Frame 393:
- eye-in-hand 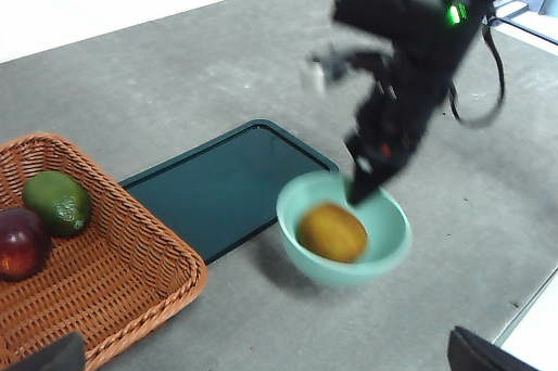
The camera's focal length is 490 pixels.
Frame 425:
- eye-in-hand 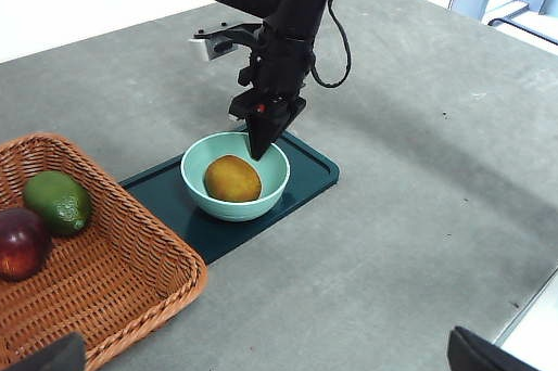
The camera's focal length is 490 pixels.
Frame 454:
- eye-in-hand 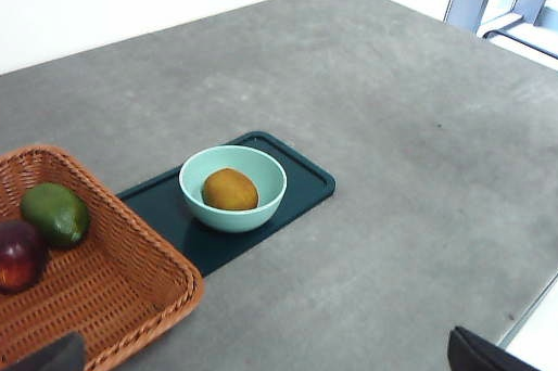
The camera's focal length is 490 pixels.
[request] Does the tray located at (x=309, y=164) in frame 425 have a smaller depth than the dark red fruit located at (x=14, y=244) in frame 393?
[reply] no
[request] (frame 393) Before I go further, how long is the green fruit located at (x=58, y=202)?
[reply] 0.075 meters
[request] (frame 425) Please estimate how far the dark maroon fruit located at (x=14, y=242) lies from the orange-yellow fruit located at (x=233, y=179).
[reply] 0.226 meters
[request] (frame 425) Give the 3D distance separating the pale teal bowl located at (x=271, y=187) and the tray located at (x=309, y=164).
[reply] 0.096 meters
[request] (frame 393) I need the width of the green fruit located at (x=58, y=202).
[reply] 0.050 meters
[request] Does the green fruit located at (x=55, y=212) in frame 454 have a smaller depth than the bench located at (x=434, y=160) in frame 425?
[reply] yes
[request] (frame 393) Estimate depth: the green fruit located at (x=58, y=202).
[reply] 0.486 meters
